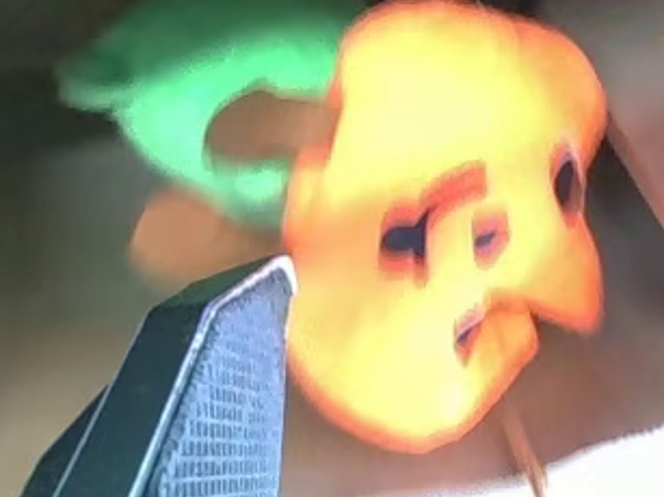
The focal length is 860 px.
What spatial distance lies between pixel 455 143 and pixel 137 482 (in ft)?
0.366

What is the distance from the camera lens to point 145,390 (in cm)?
7.3

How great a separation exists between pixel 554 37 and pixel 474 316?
64mm

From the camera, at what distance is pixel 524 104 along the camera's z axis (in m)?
0.167

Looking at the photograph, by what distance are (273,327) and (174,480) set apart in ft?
0.109

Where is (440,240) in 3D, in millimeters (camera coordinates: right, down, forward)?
(21, -1, 162)

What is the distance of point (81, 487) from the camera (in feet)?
0.216

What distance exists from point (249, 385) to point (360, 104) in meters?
0.087

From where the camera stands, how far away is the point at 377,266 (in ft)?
0.530

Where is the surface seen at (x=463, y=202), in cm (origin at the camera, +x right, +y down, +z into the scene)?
(2.6, -0.9, 16.2)

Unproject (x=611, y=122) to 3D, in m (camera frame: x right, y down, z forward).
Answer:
(0.064, -0.029, 0.190)

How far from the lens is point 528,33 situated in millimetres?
174

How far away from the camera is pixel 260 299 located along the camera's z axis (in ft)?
0.312

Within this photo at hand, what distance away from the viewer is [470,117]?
6.45 inches

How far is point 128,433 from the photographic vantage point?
69mm

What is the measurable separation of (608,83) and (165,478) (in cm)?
15.7

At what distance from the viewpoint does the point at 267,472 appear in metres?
0.092
